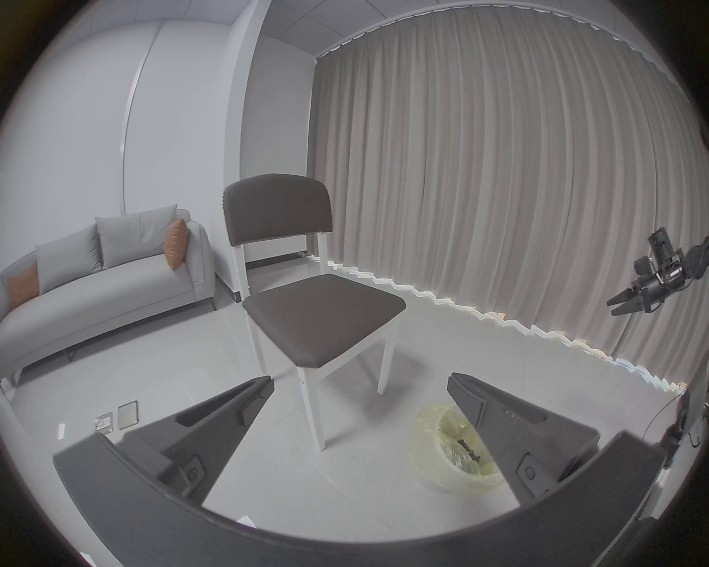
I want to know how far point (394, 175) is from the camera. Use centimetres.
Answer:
157.8
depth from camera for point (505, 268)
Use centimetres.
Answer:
121.3
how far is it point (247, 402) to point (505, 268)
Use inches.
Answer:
64.9
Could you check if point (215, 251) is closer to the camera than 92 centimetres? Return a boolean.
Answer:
false
